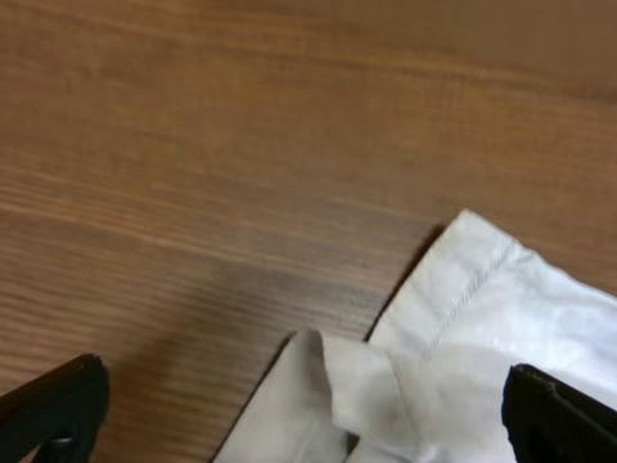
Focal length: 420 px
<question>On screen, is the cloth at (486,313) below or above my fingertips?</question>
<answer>above</answer>
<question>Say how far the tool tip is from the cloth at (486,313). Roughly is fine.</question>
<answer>0.14 m</answer>
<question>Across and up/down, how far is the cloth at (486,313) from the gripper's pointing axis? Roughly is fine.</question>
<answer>0.09 m right, 0.05 m down</answer>
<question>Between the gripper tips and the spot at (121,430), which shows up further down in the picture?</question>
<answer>the spot at (121,430)</answer>
